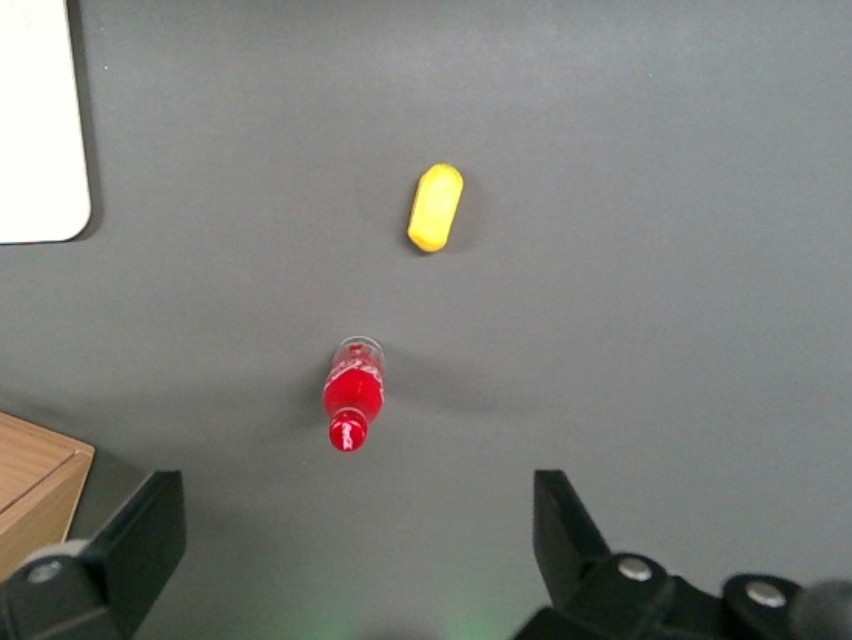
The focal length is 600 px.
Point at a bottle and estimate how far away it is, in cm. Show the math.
Pixel: (353, 389)
Endpoints: (324, 394), (382, 394)
Size in the image = 382 − 324 = 58 px
Real size ≈ 5.0 cm
Depth = focal length × real size ÷ size in the image = 600 × 5.0 ÷ 58 = 51.7 cm
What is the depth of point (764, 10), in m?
0.573
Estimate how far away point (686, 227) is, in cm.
60.6
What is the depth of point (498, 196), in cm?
59.5
